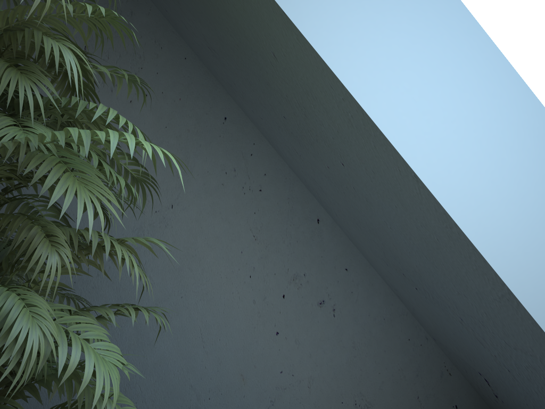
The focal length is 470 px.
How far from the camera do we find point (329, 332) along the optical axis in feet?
7.00

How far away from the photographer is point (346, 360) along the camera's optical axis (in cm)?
214

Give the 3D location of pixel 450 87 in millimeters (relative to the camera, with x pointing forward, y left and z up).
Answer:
(1042, -393, 258)

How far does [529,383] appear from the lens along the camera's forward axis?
4.67 feet

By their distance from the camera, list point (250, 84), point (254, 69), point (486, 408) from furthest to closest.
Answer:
1. point (486, 408)
2. point (250, 84)
3. point (254, 69)

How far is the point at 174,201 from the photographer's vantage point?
2067mm

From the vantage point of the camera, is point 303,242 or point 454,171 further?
point 303,242

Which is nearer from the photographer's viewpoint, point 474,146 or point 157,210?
point 474,146

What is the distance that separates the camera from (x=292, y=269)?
83.5 inches

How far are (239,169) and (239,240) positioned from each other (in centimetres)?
32

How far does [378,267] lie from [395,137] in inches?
44.2

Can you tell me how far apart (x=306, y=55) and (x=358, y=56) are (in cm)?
12

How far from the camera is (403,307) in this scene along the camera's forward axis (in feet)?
7.14

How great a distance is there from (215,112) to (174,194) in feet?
1.33

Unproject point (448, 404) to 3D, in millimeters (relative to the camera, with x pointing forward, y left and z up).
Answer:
(2190, -816, -927)

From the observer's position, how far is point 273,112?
167 centimetres

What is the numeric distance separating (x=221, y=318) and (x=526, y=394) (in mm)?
1187

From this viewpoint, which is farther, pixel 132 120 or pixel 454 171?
pixel 132 120

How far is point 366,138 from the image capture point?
1.12 meters

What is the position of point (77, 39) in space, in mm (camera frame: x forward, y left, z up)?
(2035, 841, 712)

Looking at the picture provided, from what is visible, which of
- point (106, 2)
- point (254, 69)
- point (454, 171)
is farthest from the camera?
point (106, 2)

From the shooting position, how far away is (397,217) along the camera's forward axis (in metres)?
1.35

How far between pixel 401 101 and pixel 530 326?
61 cm
